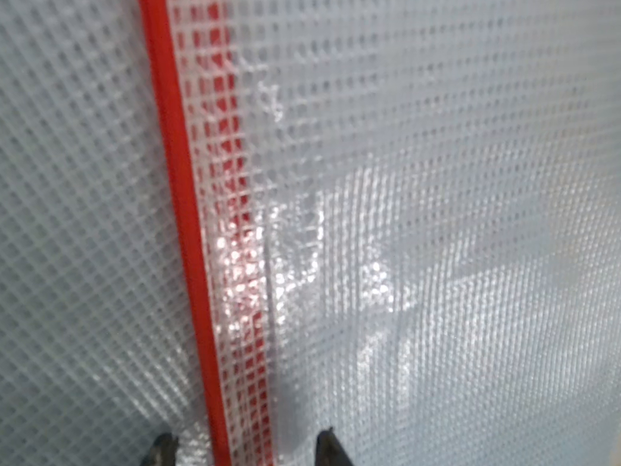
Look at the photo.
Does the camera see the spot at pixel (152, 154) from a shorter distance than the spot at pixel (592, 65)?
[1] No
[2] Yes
[2]
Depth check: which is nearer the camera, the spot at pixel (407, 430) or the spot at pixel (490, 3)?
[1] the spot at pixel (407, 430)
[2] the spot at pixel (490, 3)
[2]
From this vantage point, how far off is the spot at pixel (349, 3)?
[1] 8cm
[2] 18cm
[1]
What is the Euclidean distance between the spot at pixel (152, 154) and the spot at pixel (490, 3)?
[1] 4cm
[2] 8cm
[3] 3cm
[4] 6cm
[2]
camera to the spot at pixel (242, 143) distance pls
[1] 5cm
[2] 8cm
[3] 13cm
[2]
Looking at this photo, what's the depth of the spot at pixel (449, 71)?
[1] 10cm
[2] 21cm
[1]
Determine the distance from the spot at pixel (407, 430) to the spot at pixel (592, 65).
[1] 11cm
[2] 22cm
[1]
